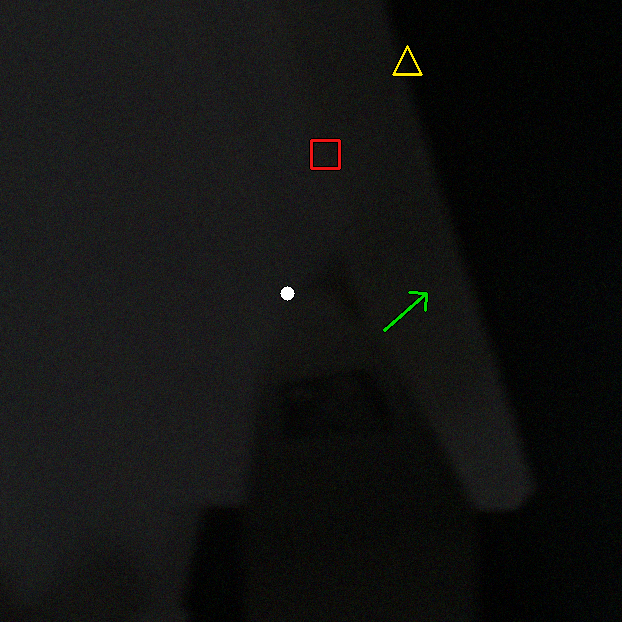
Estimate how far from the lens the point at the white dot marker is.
14 cm
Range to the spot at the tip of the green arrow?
12 cm
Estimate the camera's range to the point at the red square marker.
11 cm
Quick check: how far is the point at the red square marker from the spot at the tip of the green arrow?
3 cm
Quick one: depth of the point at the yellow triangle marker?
14 cm
